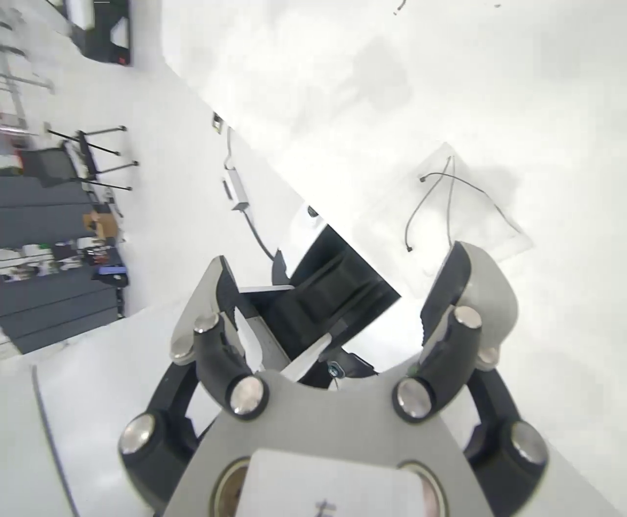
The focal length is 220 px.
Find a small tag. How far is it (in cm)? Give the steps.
Location: (284, 483)
Edge pixels: (244, 483), (421, 483)
Size in the image = 421 - 244 = 177 px
Actual size ≈ 3.7 cm
Distance from the camera = focal length * actual size / size in the image = 220 * 3.7 / 177 = 4.6 cm
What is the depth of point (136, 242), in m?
3.067
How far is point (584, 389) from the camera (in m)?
0.172
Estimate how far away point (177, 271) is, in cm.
245.3
